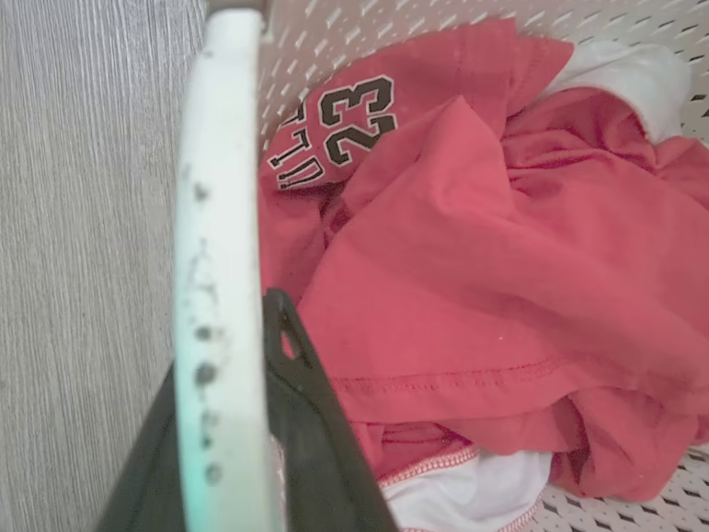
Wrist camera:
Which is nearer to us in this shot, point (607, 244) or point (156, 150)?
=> Point (607, 244).
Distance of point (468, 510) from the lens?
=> About 0.186 m.
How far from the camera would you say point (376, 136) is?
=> 0.171 m.
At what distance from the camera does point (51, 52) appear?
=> It's roughly 0.279 m from the lens.
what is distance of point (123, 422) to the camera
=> Looks like 0.316 m.
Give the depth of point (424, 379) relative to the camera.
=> 0.156 m.
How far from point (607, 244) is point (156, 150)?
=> Roughly 0.279 m.
